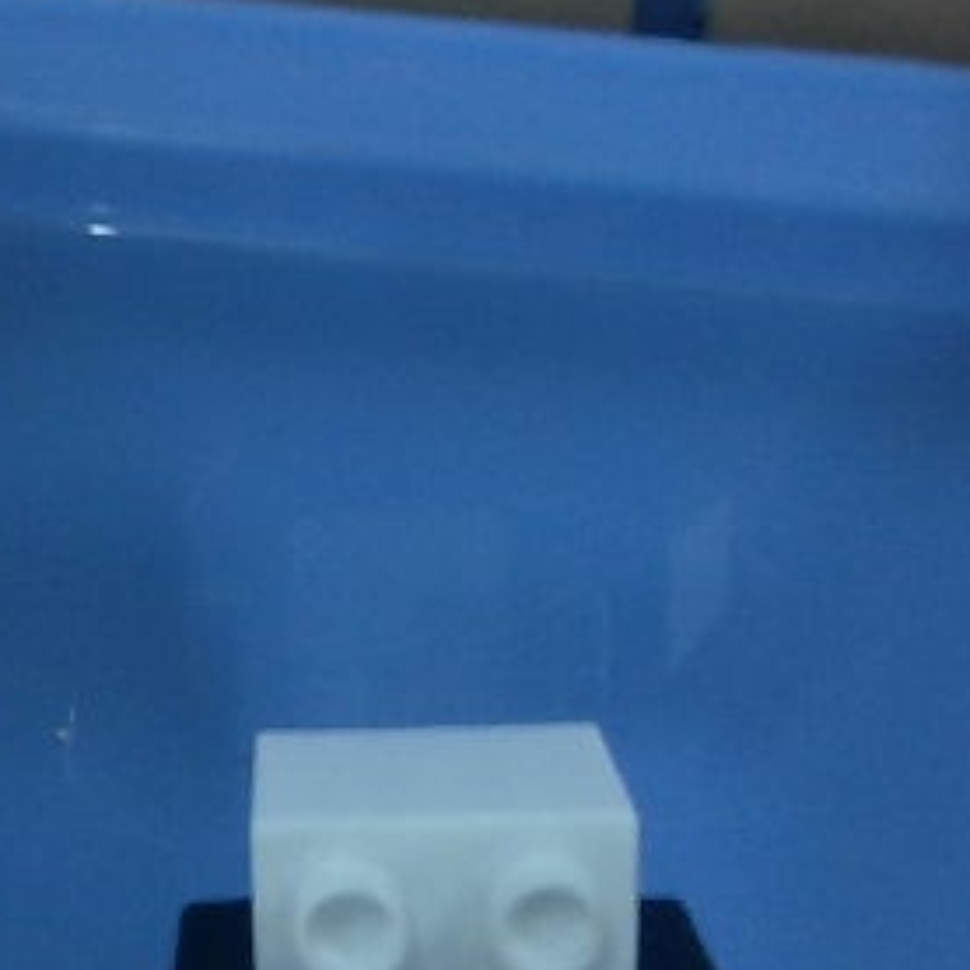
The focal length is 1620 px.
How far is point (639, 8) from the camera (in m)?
0.182
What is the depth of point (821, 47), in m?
0.182
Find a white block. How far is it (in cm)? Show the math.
Location: (446, 870)
Edges: (257, 943), (632, 943)
Apparent size = 632 − 257 = 375 px
Actual size ≈ 3.2 cm
Distance = focal length × actual size ÷ apparent size = 1620 × 3.2 ÷ 375 = 13.8 cm
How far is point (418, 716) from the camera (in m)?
0.193
